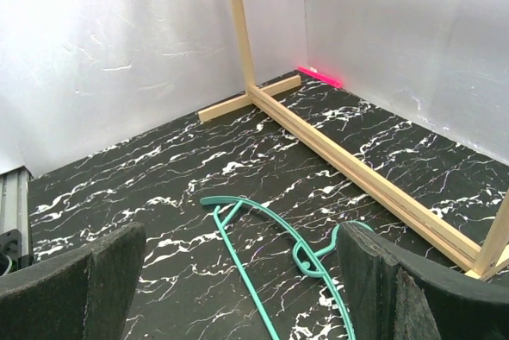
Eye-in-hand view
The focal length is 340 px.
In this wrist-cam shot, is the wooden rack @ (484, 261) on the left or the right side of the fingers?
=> right
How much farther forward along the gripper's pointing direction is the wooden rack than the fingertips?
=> 8.7 cm
